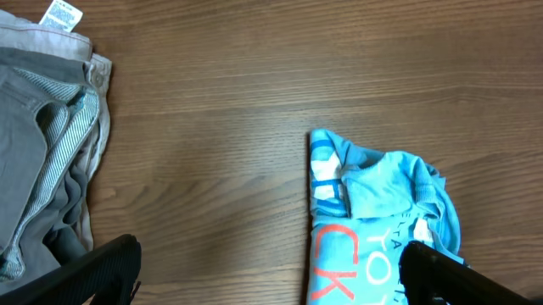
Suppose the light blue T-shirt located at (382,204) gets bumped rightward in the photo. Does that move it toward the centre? no
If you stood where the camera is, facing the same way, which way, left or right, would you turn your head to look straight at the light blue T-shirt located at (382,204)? right
